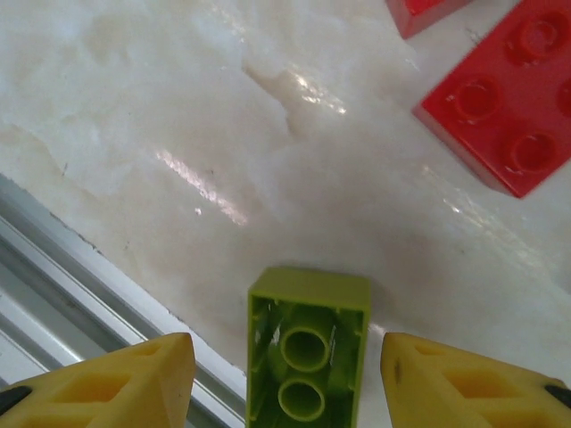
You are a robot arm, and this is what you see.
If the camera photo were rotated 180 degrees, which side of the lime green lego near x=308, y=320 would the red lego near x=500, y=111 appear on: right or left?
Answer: left
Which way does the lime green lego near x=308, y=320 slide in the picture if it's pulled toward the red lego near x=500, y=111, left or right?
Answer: right
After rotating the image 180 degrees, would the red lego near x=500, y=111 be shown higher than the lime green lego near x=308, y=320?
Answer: no
